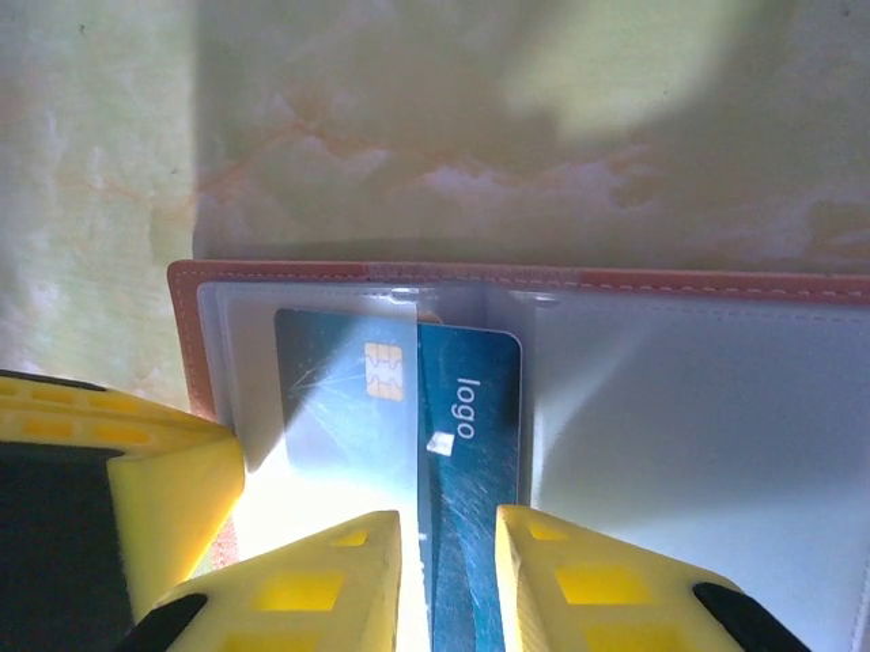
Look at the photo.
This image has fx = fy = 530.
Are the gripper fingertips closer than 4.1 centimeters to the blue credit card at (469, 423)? Yes.
